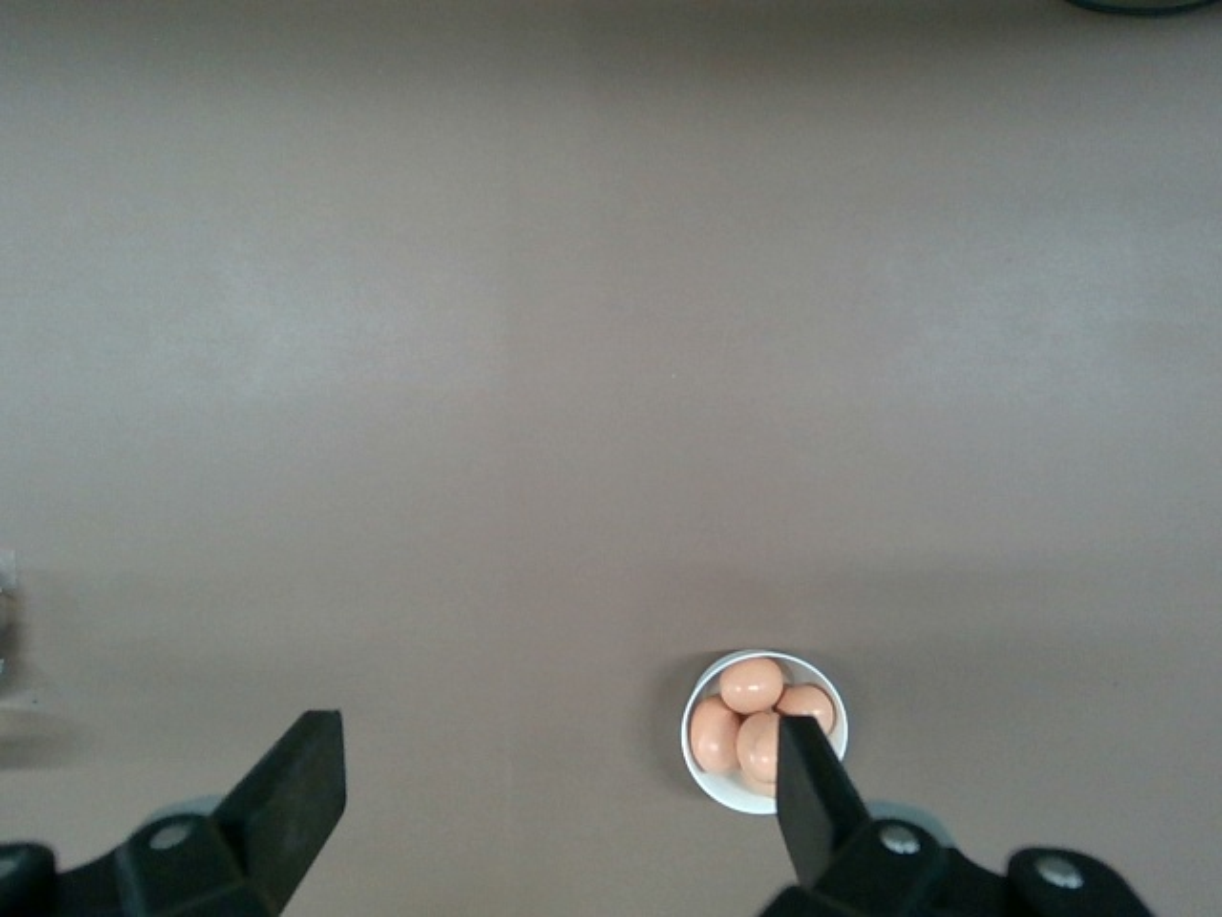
Compute the position of the egg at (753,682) relative to the camera in centimeters. Axis convention: x right, y up, z backward.
Answer:
(9.7, -15.6, -51.9)
